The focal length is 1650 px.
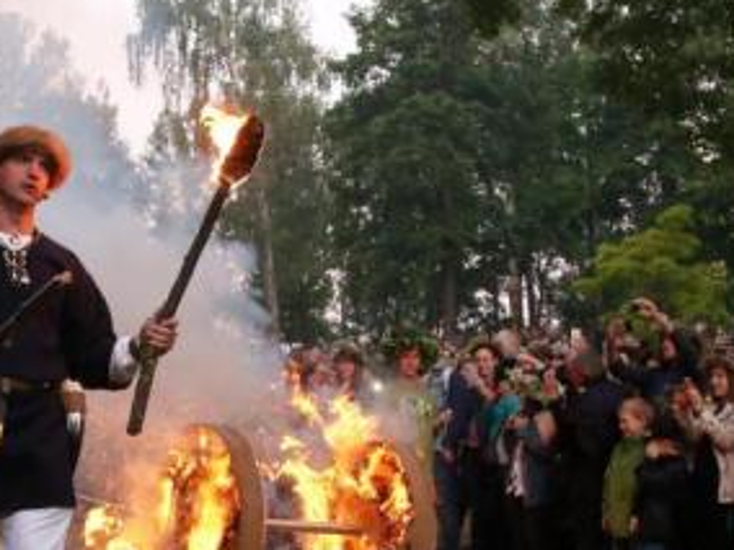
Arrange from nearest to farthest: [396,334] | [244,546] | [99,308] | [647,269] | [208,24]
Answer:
[99,308] → [244,546] → [396,334] → [647,269] → [208,24]

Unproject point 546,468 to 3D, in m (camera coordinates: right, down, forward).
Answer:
(1.33, 1.43, 12.13)

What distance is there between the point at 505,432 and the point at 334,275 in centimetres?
4324

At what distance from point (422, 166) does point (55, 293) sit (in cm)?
4605

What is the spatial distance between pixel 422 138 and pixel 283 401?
135ft

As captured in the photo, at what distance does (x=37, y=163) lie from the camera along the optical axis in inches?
249

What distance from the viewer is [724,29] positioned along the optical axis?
1525 centimetres

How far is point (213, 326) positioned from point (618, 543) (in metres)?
3.20

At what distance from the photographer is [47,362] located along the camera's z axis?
20.5 ft

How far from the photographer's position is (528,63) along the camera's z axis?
5714cm

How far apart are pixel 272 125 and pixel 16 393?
152 feet

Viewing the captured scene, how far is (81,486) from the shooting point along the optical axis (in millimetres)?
10853

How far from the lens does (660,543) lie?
10.4 metres

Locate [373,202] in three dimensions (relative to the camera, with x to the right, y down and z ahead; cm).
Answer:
(22, -234, 5370)

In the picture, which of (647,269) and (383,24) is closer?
(647,269)

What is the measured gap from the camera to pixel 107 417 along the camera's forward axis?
455 inches

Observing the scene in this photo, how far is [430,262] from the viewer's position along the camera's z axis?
175 feet

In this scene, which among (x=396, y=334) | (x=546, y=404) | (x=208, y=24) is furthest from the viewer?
(x=208, y=24)

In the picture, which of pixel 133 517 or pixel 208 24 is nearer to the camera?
pixel 133 517

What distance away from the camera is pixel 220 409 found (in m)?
11.4

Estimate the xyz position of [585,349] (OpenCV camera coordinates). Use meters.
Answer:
(1.57, 0.54, 11.80)

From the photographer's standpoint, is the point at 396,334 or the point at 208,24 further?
the point at 208,24

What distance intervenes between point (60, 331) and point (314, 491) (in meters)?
4.23
